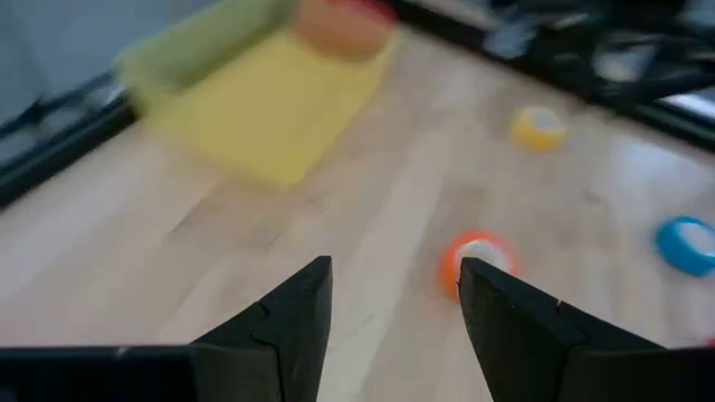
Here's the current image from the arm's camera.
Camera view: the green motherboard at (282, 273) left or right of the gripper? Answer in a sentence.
I don't see the green motherboard anywhere in the frame.

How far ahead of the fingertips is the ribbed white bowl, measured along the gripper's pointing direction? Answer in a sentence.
I can't find the ribbed white bowl in this picture.

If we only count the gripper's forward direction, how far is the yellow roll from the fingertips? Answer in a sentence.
The yellow roll is 35.3 centimetres ahead.

